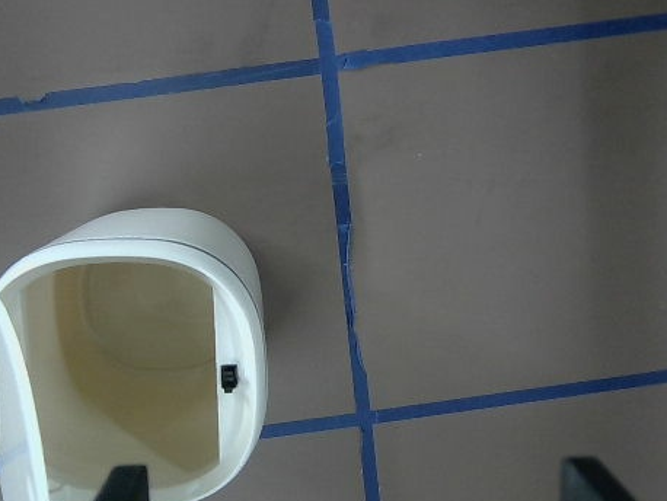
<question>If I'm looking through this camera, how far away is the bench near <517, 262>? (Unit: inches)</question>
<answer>17.8 in</answer>
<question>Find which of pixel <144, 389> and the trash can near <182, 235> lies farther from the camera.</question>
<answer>Pixel <144, 389></answer>
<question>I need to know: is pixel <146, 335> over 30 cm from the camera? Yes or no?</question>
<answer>Yes</answer>
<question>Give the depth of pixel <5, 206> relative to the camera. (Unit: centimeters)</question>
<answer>41.2 cm</answer>
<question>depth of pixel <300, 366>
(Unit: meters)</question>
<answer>0.457 m</answer>
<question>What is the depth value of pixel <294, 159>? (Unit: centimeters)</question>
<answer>42.2 cm</answer>
